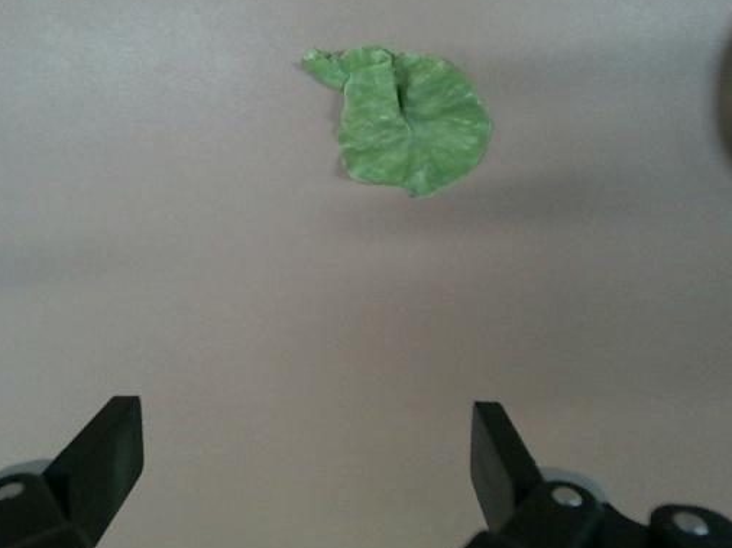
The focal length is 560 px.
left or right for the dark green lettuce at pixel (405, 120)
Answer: right
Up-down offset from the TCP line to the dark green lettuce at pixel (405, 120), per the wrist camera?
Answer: up by 0.111 m
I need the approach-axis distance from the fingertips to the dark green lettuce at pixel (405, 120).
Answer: 0.263 m
